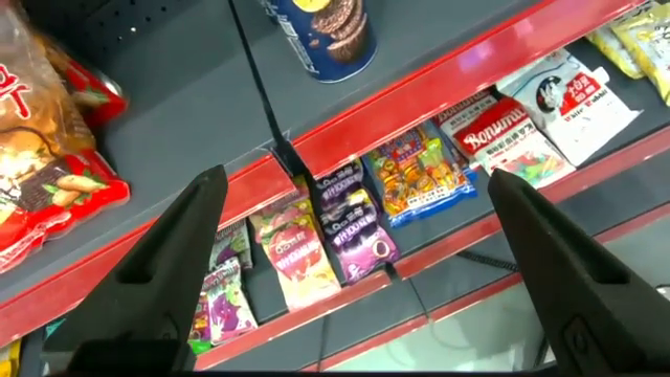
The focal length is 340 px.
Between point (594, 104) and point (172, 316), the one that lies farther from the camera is point (594, 104).
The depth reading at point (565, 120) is 0.591 metres.
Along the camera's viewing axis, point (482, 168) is 0.630 metres out.
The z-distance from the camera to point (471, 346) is 0.966 metres.
